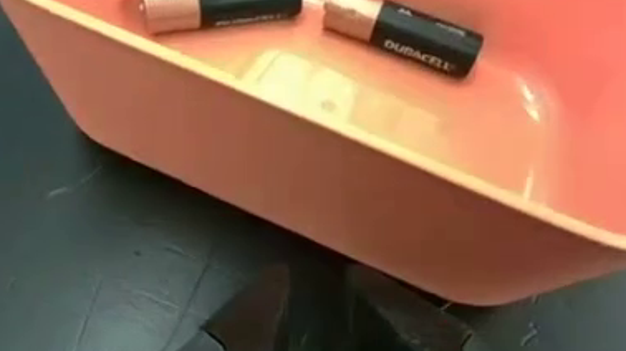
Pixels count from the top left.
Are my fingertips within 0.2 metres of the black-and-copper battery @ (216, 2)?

yes

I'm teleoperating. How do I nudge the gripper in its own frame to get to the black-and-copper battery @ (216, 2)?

0.026 metres left, 0.056 metres up, 0.079 metres forward

